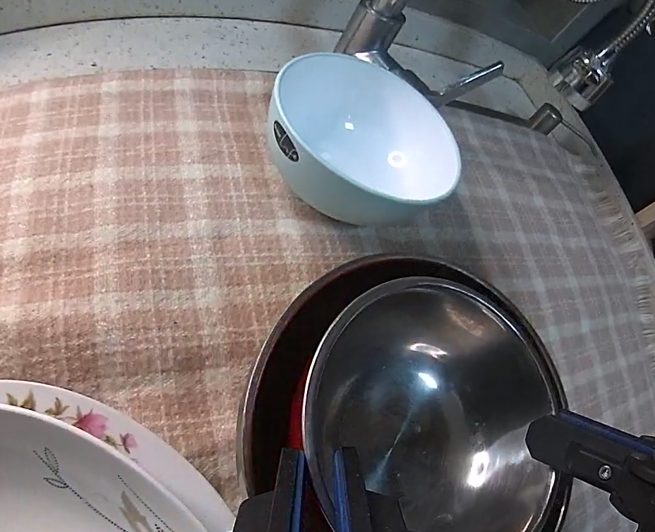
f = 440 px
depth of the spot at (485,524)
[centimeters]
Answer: Roughly 14.5 cm
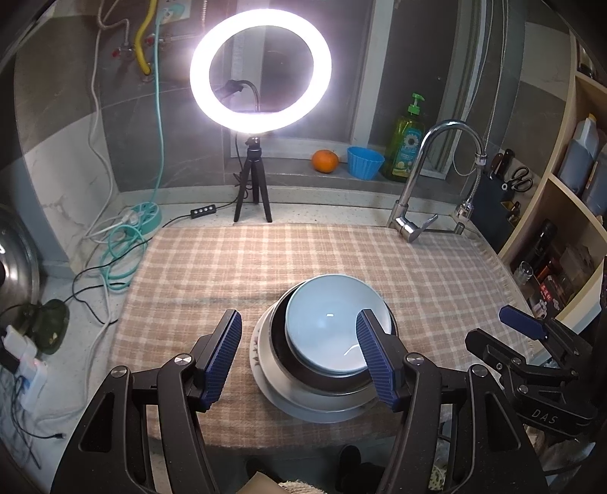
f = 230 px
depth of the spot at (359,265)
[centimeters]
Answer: Roughly 45.4 cm
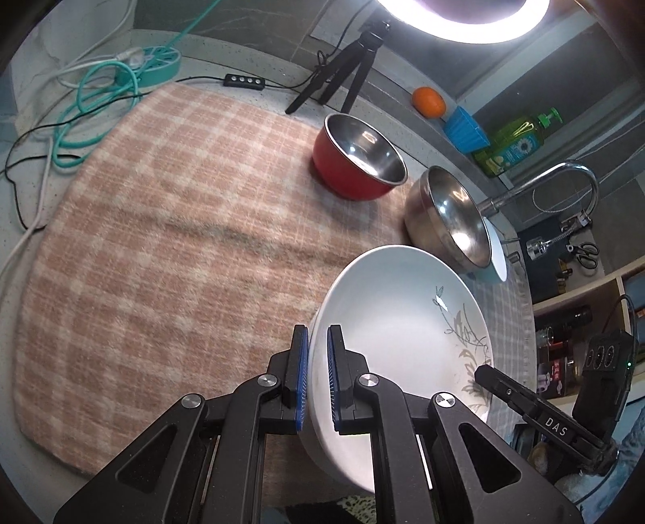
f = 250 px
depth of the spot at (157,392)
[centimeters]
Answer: Roughly 13.1 cm
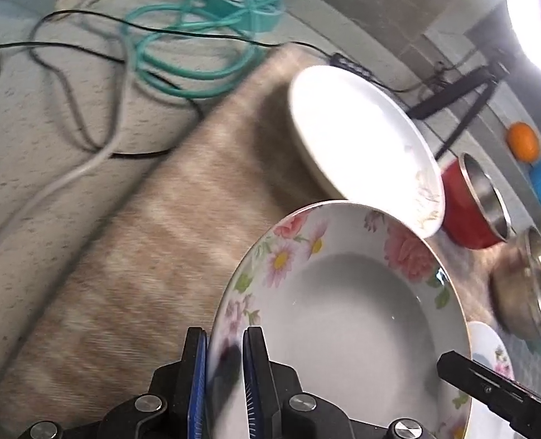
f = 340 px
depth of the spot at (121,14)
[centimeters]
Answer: Roughly 29.8 cm
